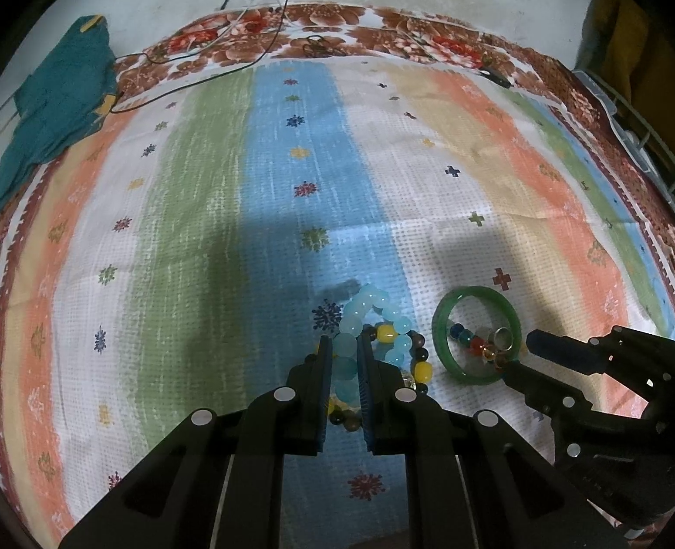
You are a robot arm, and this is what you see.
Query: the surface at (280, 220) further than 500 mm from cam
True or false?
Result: False
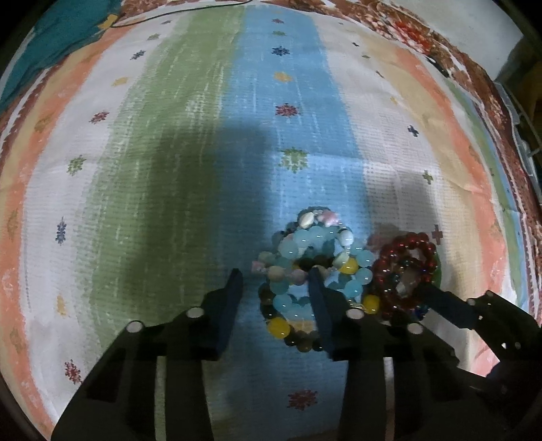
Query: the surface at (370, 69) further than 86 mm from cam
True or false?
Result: True
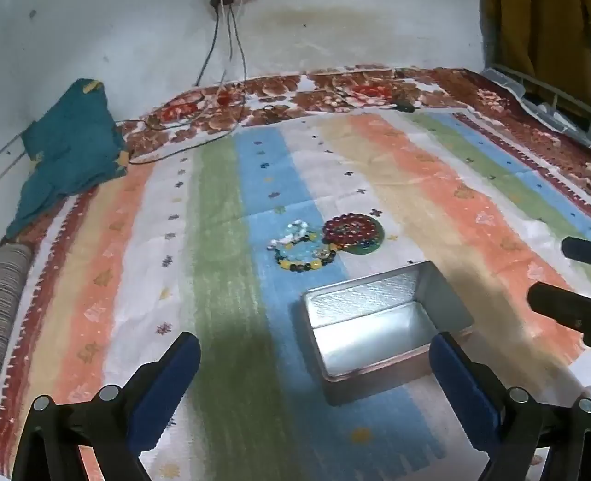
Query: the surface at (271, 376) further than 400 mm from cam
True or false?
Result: False
